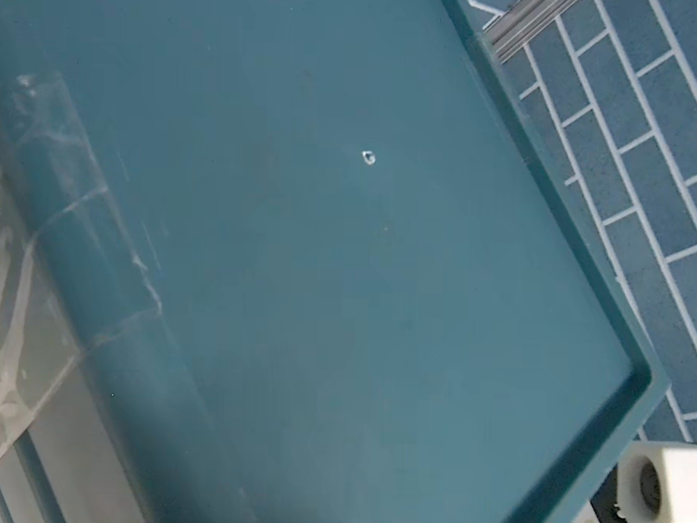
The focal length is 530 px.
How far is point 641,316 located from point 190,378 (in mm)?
699

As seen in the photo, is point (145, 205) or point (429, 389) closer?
point (145, 205)

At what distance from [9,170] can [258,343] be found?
2.13 inches

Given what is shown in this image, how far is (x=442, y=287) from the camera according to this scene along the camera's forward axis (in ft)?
0.506

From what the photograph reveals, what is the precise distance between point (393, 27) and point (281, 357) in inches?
4.83

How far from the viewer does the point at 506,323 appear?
0.169m

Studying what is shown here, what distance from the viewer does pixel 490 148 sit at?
0.200 meters

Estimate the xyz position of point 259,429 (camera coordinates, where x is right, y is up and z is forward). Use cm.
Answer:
(-1.7, -3.0, 9.6)

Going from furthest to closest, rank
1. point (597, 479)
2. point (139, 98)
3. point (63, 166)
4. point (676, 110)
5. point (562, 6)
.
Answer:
1. point (562, 6)
2. point (676, 110)
3. point (597, 479)
4. point (139, 98)
5. point (63, 166)

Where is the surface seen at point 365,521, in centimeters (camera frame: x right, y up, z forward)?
(0.3, -4.9, 10.5)

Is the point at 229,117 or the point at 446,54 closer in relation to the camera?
the point at 229,117

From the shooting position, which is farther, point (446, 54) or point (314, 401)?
point (446, 54)

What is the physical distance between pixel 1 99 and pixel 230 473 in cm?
7.1

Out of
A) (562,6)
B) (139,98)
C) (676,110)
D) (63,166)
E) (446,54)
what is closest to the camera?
(63,166)

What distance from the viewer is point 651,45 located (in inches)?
26.50

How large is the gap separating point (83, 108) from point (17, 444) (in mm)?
95

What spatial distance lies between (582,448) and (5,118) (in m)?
0.173

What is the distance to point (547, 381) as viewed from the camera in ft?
0.572

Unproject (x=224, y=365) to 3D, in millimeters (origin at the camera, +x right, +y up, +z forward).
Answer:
(-24, -19, 96)

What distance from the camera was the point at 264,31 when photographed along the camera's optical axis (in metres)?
0.140

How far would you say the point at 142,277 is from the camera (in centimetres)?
8.6

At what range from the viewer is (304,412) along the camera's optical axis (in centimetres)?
10.5

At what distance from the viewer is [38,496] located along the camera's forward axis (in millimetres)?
133
